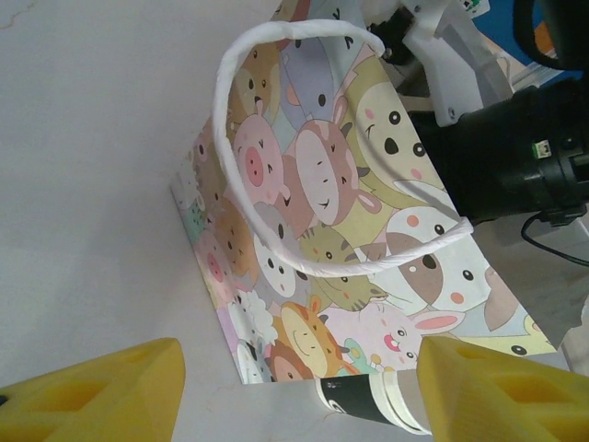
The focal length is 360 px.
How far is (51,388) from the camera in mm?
67

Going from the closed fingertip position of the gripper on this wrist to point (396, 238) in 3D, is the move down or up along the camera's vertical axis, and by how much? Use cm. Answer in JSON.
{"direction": "up", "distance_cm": 2.7}

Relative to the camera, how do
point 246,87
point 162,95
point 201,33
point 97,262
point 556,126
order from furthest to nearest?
point 201,33, point 162,95, point 97,262, point 246,87, point 556,126

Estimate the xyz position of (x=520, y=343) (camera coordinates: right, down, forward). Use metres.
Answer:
(0.091, 0.050, 0.145)

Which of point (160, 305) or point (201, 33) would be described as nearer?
point (160, 305)

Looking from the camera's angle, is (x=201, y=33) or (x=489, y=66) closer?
(x=489, y=66)

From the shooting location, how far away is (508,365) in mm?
72

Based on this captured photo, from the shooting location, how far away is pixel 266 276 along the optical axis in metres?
0.259

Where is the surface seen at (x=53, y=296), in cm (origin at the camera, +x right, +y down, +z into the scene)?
(-18.7, 5.9, 27.8)

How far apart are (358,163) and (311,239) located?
57 mm

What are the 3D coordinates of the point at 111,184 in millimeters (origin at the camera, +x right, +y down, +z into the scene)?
(-170, -33, 334)

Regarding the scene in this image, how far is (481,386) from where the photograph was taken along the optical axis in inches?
2.55

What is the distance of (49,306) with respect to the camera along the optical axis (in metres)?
0.274

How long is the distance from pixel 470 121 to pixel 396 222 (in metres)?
0.062

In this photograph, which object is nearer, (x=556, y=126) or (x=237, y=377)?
(x=556, y=126)

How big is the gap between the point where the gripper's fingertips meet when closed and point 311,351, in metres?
0.163

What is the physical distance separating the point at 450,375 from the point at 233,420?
0.963 ft

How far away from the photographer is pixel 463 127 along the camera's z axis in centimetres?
17.2

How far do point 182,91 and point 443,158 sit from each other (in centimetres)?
33.7

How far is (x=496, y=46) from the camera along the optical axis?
782 millimetres

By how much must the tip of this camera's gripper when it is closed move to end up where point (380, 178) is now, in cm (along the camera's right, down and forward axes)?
(3.7, -5.4, 6.8)

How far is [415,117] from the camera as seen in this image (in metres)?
0.171

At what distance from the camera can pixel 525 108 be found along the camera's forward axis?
0.154 meters

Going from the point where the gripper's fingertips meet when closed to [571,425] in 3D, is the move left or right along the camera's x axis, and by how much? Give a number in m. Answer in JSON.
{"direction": "right", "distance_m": 0.043}

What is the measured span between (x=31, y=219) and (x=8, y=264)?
39 mm

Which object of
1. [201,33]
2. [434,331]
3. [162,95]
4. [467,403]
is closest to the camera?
[467,403]

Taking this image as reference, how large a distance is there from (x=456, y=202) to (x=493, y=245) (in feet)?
0.309
